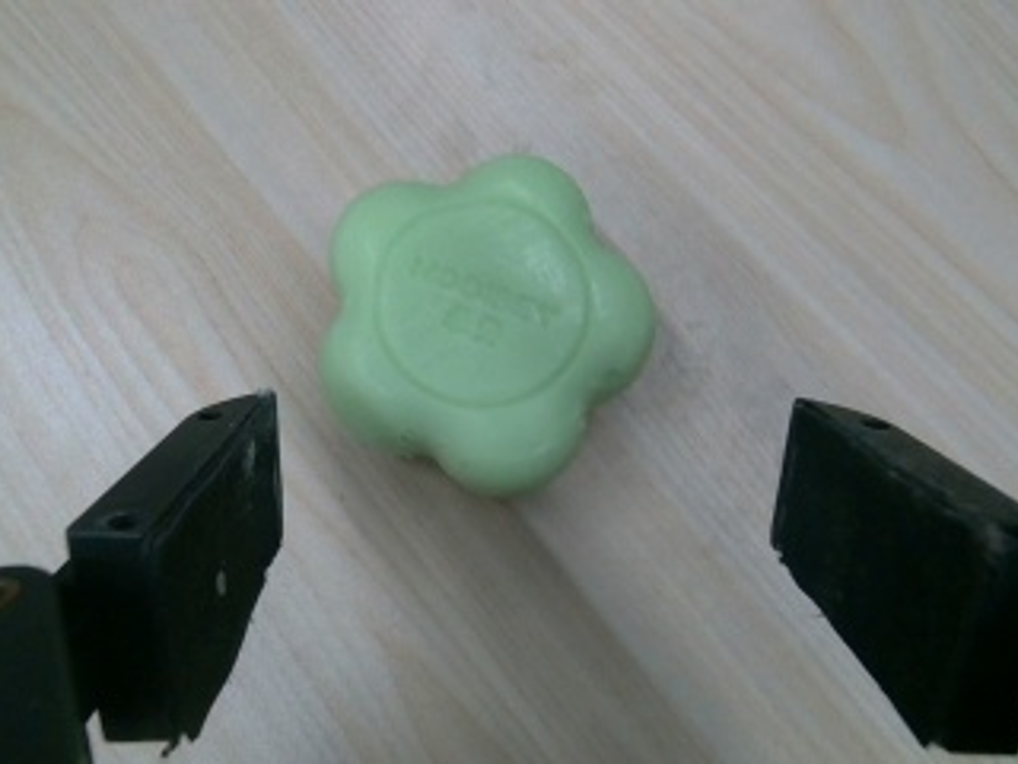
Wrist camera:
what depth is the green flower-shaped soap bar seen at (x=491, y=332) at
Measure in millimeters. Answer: Depth: 123mm.
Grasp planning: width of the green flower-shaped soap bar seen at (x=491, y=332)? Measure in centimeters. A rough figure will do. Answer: Somewhere near 6cm.
